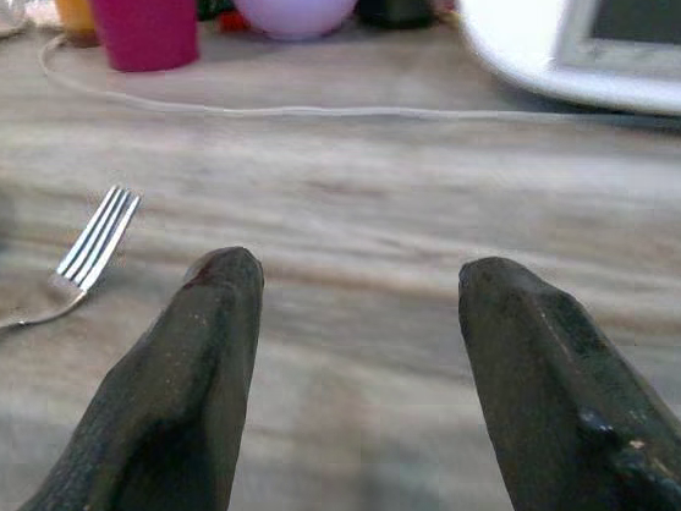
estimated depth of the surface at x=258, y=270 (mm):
103
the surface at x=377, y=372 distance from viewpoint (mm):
161
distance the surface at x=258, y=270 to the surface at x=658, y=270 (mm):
169
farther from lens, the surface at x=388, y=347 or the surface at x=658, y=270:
surface at x=658, y=270
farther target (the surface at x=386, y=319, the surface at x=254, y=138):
surface at x=254, y=138
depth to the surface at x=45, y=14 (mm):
520
